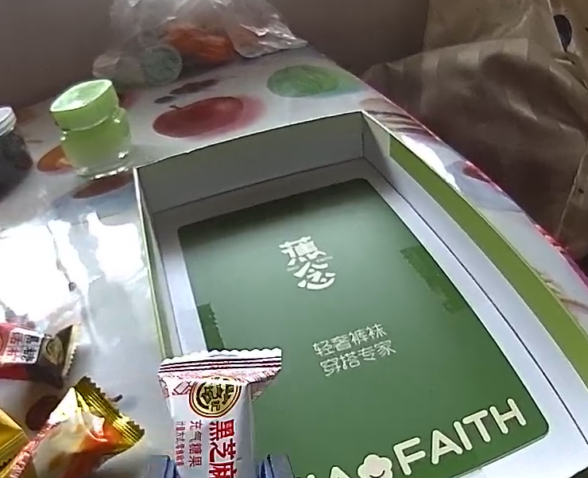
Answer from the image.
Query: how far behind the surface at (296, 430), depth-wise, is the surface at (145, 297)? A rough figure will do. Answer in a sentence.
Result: Seen from the camera, the surface at (145, 297) lies further off than the surface at (296, 430) by about 69 mm.
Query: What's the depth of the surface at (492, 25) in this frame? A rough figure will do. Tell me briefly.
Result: The scene depth at the surface at (492, 25) is 632 mm.
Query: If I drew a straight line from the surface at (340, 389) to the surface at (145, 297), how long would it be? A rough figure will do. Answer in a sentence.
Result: The surface at (340, 389) and the surface at (145, 297) are 115 mm apart.
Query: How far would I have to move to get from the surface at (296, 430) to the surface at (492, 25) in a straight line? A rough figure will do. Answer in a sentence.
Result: From the surface at (296, 430) to the surface at (492, 25) it is 673 mm.
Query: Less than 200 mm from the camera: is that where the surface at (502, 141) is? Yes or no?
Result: no
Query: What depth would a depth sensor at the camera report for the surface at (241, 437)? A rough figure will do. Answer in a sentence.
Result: From where the picture was taken, the surface at (241, 437) is about 109 mm away.
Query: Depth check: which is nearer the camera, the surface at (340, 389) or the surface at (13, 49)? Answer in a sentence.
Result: Of the surface at (340, 389) and the surface at (13, 49), the lower depth value goes to the surface at (340, 389).
